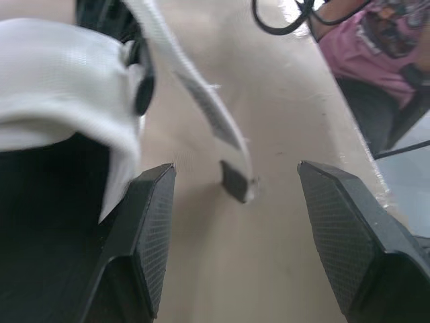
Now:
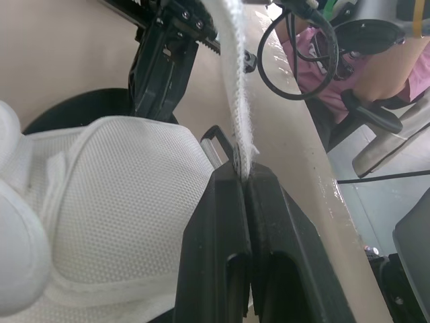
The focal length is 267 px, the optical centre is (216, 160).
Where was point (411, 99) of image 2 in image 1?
out of view
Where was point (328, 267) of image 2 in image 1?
on the gripper
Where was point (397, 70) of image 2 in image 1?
out of view
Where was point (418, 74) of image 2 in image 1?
out of view
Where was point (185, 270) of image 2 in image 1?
on the gripper
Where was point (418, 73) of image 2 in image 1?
out of view
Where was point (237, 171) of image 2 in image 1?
on the gripper
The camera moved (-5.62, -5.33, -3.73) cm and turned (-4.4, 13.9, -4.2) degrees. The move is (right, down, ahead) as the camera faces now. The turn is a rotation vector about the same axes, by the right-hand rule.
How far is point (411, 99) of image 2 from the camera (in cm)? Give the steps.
In image 1: out of view, so can't triangulate
Depth by eye: about 76.4 cm
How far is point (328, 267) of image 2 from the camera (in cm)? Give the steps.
In image 1: it moves with the camera, so can't triangulate
Depth by eye: about 5.7 cm
